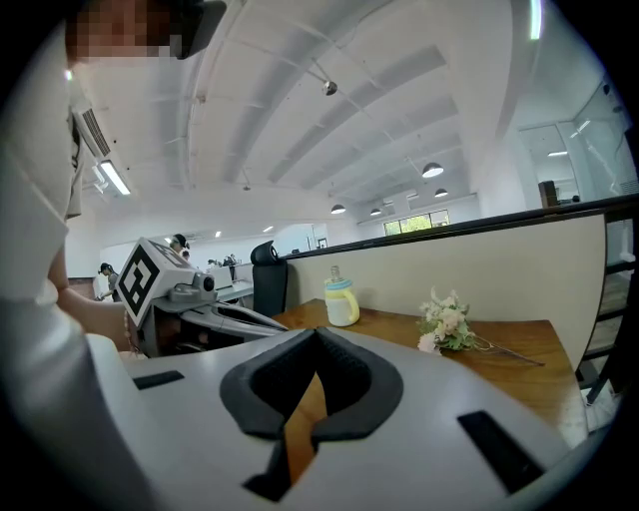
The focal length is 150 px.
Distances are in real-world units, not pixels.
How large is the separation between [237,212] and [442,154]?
6.439m

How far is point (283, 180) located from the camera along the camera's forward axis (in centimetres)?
458.0

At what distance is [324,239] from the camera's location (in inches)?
220.41

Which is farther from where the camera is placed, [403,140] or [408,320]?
[403,140]

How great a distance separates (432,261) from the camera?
41.6 centimetres

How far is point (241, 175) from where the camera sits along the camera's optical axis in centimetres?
374.2

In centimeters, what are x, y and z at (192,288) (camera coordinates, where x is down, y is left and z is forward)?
(4.1, 14.3, 14.0)

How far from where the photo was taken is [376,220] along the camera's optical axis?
238.56 inches

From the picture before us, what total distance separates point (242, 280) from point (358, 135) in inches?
159.61

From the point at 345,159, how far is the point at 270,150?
7.008ft

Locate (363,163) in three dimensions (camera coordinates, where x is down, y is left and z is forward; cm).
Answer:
(-276.7, -140.3, 410.9)

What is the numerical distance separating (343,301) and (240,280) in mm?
2190

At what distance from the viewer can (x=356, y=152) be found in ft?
12.011

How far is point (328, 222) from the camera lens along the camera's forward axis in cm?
564.4

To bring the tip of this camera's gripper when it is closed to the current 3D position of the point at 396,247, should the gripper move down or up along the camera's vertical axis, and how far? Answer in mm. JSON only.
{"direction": "up", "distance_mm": 76}

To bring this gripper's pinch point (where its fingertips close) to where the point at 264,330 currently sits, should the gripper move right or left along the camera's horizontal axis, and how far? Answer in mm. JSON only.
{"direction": "left", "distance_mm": 43}

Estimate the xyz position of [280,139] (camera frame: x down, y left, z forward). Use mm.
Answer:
(-2607, 865, 2901)

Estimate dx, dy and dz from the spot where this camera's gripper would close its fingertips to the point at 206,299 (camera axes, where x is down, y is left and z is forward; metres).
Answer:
(0.002, 0.125, 0.043)

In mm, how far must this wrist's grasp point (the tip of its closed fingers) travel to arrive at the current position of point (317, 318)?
559

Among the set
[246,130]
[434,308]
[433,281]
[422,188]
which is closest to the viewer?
[434,308]

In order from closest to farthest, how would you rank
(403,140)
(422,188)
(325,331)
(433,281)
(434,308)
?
(325,331) → (434,308) → (433,281) → (403,140) → (422,188)

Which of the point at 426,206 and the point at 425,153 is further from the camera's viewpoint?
the point at 426,206

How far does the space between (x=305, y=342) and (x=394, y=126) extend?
4.360 metres

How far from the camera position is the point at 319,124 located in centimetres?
270.6

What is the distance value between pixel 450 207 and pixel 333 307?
6.330 metres

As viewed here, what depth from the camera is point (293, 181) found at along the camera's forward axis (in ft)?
15.583

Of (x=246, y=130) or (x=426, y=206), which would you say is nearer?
(x=246, y=130)
